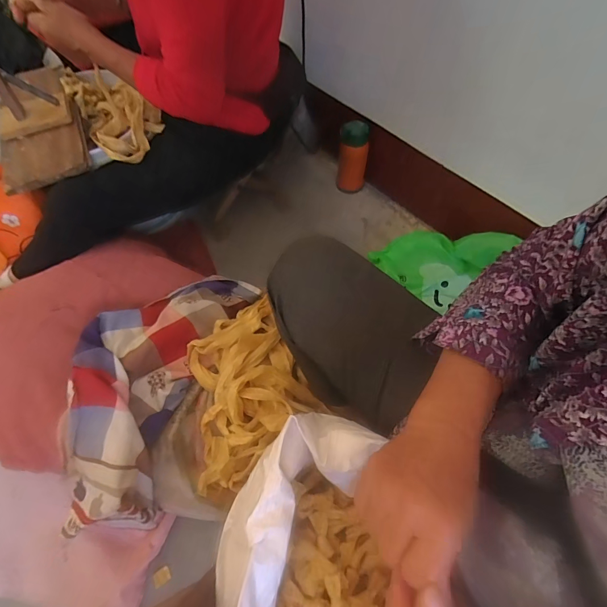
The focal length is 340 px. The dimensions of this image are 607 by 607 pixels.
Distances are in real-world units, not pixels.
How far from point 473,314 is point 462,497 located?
16.7cm

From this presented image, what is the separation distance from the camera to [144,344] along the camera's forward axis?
1.956 ft

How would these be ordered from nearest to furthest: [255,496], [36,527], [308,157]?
[255,496]
[36,527]
[308,157]

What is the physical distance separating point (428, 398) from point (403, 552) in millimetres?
113

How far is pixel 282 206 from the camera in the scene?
1033 mm

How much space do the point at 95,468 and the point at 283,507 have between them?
32.5 centimetres

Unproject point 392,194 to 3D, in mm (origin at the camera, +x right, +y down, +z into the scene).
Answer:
(287, -351, 1093)

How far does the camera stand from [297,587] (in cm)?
38.7

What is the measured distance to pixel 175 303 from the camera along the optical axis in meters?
0.67

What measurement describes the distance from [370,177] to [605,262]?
844 millimetres

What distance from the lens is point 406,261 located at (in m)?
0.88

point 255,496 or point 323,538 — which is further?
point 323,538

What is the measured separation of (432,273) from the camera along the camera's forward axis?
86.5 centimetres

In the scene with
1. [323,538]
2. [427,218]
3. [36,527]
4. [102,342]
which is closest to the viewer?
[323,538]

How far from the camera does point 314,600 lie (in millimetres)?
382

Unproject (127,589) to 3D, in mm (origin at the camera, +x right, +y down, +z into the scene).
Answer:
(-319, 516, 614)

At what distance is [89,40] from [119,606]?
977mm

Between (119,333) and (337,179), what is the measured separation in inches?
28.77

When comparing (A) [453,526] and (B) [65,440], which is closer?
(A) [453,526]

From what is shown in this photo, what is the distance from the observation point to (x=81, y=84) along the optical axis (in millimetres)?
772

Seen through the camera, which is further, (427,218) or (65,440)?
(427,218)

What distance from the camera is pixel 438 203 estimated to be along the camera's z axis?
1115 mm

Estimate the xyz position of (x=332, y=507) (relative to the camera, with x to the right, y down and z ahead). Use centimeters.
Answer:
(3.6, 25.8, 43.0)
